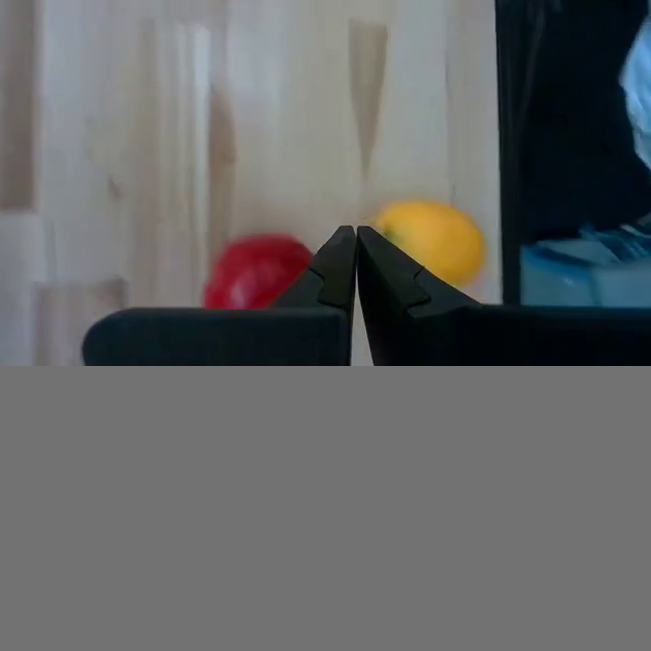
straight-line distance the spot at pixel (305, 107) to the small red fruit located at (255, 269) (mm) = 112
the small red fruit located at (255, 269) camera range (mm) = 165
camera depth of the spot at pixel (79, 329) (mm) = 178
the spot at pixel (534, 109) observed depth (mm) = 303
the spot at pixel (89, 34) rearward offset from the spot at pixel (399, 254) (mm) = 100
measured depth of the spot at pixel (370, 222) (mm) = 235
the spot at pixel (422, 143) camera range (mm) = 250
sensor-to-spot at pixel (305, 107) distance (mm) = 222
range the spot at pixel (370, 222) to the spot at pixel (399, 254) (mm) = 153
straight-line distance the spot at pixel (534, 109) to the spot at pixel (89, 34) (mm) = 347
